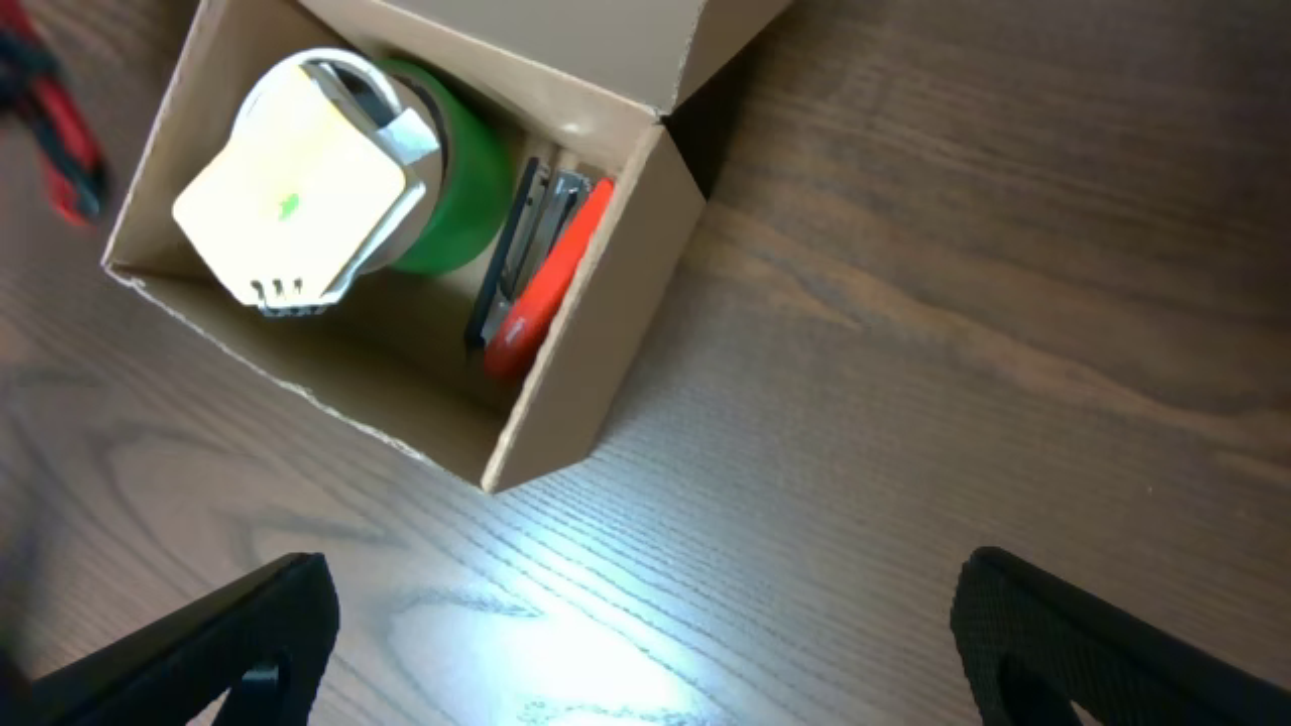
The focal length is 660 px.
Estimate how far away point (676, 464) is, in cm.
30.0
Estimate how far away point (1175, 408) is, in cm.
25.3
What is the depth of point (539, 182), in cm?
31.0
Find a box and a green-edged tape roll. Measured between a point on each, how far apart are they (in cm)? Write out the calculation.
Box: pixel (575, 69), depth: about 20.8 cm
Green-edged tape roll: pixel (473, 204), depth: about 28.7 cm
Difference in the image plane: about 5.8 cm
Depth difference = 28.7 - 20.8 = 7.9 cm
Straight-line distance = sqrt(difference in the image plane^2 + depth difference^2) = sqrt(5.8^2 + 7.9^2) = 9.8 cm
